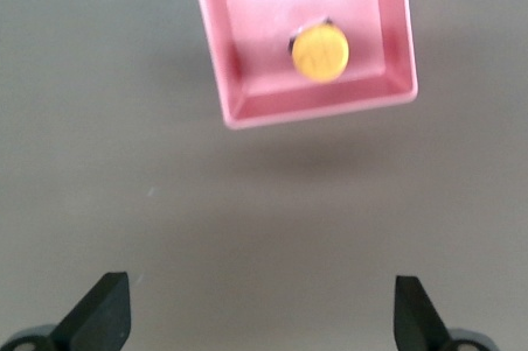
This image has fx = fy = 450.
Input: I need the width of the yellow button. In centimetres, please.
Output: Approx. 3.9 centimetres.
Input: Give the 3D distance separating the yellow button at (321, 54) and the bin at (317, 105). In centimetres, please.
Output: Approx. 4.9 centimetres.
